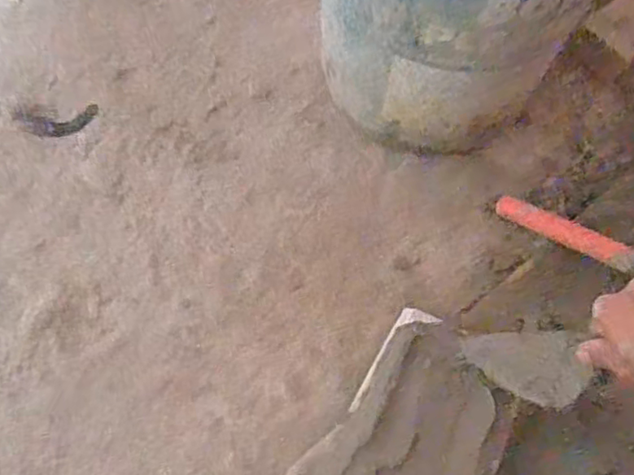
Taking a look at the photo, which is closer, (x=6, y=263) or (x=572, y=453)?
(x=572, y=453)

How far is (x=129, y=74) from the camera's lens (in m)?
0.738

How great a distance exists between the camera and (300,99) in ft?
2.413

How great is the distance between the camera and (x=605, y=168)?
0.700 m

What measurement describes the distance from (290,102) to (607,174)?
370mm

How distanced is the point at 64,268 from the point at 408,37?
0.397m

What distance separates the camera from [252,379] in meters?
0.580

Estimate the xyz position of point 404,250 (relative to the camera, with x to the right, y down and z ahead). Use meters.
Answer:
(0.092, 0.014, 0.650)

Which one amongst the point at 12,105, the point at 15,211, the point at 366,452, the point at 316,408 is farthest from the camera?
the point at 12,105

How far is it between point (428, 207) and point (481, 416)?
23.6 cm

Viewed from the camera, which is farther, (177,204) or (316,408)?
(177,204)

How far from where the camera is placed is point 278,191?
2.218 ft

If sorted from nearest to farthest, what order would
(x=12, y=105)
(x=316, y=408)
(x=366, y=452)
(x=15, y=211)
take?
(x=366, y=452) → (x=316, y=408) → (x=15, y=211) → (x=12, y=105)

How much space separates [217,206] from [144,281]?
112 millimetres

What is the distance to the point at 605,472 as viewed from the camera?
1.702ft

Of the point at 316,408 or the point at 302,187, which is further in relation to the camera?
the point at 302,187

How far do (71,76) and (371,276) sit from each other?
0.423m

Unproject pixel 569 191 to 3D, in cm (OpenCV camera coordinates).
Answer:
(28.4, -5.2, 69.7)

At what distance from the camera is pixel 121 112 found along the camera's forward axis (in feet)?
2.337

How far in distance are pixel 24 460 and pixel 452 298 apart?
0.423 metres

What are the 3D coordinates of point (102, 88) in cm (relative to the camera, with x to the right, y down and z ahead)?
(-24.9, -17.3, 72.7)

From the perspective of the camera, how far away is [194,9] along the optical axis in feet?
2.611

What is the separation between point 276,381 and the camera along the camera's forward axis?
1.902 feet
